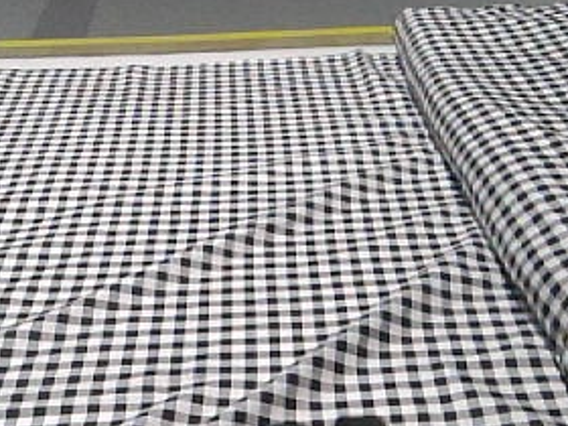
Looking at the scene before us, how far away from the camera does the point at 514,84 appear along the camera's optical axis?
1.18m

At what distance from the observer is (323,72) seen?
1431mm

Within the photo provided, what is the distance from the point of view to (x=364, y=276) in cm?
95.5

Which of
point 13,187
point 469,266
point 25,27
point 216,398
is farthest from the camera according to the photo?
point 25,27

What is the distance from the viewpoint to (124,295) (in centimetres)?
94.2

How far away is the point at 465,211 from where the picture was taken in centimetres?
105.1

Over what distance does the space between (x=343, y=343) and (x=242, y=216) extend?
0.26 metres

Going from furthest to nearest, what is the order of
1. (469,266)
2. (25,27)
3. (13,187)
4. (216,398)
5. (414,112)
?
(25,27) → (414,112) → (13,187) → (469,266) → (216,398)

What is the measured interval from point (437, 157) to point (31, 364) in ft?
1.76

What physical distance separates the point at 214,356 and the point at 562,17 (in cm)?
75.8

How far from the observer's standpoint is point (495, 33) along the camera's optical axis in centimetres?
132.5

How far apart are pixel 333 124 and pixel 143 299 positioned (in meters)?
0.43

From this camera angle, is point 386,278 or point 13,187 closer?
point 386,278

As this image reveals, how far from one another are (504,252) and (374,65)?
57.3cm

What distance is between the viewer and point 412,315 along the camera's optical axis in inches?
34.94

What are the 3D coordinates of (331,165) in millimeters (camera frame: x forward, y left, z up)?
(1167, -57, 55)

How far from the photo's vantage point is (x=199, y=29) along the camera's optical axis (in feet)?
10.55

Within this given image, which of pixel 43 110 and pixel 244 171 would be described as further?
pixel 43 110

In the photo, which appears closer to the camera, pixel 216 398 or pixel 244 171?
pixel 216 398

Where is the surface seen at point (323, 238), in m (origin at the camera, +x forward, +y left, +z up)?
(1.020, -0.041, -0.026)

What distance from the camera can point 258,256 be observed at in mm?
994

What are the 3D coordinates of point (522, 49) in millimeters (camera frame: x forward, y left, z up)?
(1265, -303, 207)

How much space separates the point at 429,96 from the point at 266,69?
1.017 ft
